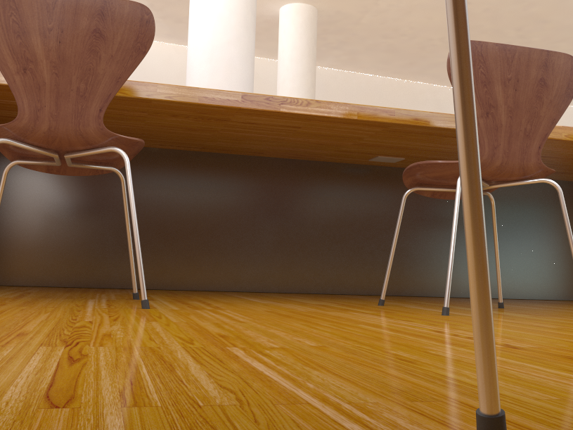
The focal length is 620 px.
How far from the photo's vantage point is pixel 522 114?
5.38 feet

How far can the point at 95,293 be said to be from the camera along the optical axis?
6.33 feet

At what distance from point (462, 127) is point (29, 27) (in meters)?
1.22

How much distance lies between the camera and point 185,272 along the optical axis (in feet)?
8.03

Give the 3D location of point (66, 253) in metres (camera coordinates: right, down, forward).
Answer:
(-0.83, 0.14, 2.32)

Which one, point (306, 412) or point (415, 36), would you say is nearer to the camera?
point (306, 412)

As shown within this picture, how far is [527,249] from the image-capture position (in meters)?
2.90

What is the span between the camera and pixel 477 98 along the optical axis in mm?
1606

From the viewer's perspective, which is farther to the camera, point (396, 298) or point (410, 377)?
point (396, 298)

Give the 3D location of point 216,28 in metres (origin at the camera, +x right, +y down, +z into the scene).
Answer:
(-0.42, -1.12, 3.75)

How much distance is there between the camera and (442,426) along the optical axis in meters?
0.40

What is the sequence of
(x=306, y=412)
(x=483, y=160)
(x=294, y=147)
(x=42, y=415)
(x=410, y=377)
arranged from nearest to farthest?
1. (x=42, y=415)
2. (x=306, y=412)
3. (x=410, y=377)
4. (x=483, y=160)
5. (x=294, y=147)

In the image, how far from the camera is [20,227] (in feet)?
7.49

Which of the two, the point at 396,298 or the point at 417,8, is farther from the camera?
the point at 417,8

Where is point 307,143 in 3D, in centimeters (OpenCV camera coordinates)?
(8, -26, 229)

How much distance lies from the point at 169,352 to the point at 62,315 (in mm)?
499

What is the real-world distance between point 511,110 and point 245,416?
4.67ft

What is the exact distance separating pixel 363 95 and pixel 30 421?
8784mm

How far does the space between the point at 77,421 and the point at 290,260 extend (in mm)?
2210

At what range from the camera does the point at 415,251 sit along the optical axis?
2.74 meters

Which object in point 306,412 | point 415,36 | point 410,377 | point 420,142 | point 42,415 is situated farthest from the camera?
point 415,36

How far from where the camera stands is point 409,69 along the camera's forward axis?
866 centimetres

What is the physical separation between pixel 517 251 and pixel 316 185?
100 cm
